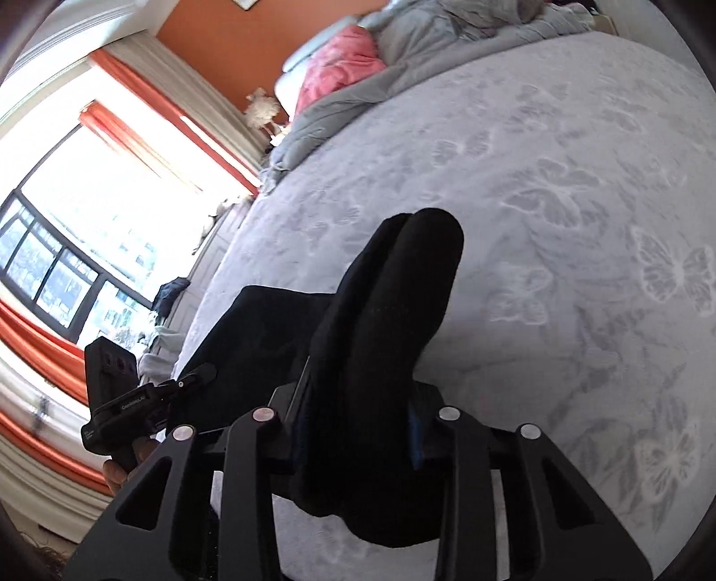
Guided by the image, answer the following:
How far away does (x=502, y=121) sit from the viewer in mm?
375

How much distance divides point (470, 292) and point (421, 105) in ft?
2.139

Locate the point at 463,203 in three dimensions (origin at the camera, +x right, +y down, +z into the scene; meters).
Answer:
(0.141, -0.114, 0.329)

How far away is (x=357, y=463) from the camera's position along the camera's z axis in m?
0.083

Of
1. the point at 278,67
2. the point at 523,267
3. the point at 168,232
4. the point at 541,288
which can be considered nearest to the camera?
the point at 541,288

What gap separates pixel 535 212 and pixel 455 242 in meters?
0.198

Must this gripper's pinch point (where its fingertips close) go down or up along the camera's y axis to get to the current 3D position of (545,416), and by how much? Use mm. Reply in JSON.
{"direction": "down", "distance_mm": 57}

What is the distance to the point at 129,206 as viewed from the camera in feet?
5.735

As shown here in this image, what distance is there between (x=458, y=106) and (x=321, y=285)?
0.520 meters

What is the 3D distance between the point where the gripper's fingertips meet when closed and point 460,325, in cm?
15.2

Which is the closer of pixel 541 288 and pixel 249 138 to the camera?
pixel 541 288

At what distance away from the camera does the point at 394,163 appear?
1.674 ft

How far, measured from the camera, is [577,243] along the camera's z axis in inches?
7.91

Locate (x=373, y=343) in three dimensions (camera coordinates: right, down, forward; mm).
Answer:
(7, 21, 107)

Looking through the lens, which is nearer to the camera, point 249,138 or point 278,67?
point 278,67

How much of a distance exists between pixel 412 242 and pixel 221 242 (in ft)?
6.328

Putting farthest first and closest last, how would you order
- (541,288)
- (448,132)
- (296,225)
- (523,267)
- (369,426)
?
(296,225), (448,132), (523,267), (541,288), (369,426)

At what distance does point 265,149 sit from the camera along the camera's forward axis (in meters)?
2.119

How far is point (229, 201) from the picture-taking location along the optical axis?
1867 millimetres

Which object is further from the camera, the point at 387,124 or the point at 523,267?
the point at 387,124

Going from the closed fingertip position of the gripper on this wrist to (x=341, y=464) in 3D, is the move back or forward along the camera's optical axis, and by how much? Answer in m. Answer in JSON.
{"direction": "back", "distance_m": 0.043}

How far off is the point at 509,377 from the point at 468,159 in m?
0.337

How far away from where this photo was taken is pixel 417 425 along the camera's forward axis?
0.075 metres

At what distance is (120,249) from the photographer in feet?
5.634

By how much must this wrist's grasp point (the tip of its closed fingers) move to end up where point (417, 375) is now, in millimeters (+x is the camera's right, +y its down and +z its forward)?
(56, 44, 117)

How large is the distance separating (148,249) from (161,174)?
26.94 inches

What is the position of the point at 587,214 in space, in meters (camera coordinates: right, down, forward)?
(0.243, -0.079, 0.204)
